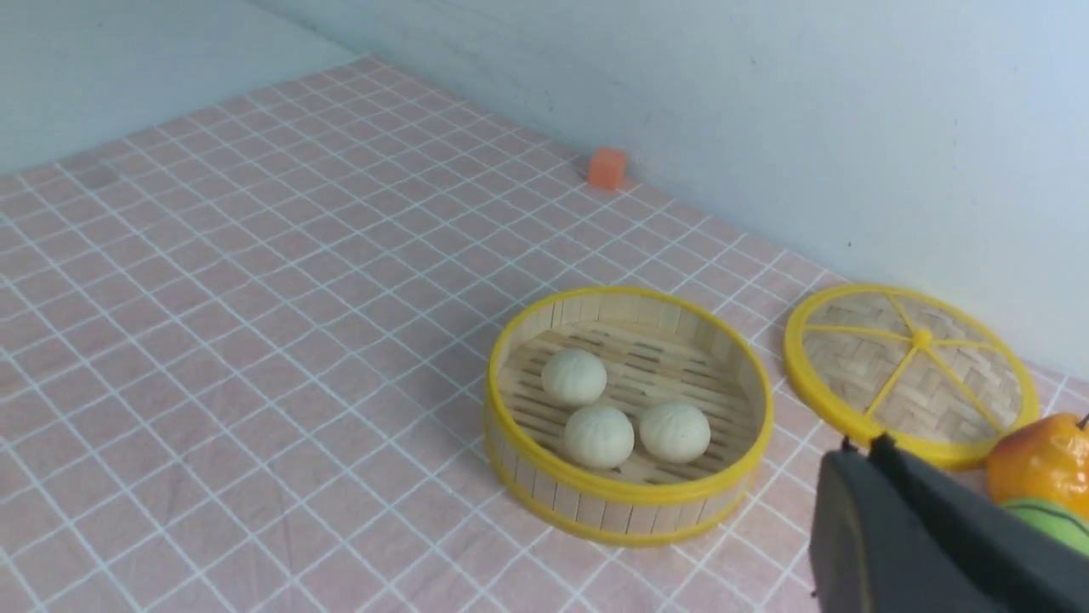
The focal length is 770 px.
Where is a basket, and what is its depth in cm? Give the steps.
Position in the image: (648, 503)
Edge pixels: (486, 417), (772, 417)
Span in the image = 772 − 486 = 286 px
Real span ≈ 21.5 cm
Distance from the camera = focal length × real span / span in the image = 770 × 21.5 / 286 = 57.9 cm
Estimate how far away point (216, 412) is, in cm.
63.4
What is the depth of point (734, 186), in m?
0.877
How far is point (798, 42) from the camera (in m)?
0.748
